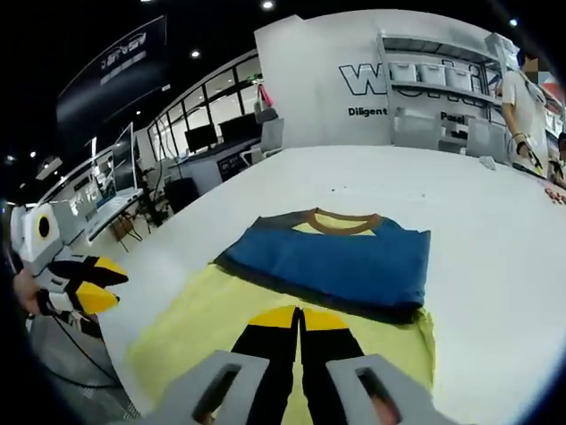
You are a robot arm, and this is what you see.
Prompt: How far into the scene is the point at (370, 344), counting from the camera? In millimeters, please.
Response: 108 mm

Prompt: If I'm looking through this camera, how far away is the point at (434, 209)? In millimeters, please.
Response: 228 mm

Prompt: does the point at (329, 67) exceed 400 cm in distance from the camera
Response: no

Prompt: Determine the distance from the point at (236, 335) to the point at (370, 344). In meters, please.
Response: 0.114 m

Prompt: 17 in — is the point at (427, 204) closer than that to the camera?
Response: yes

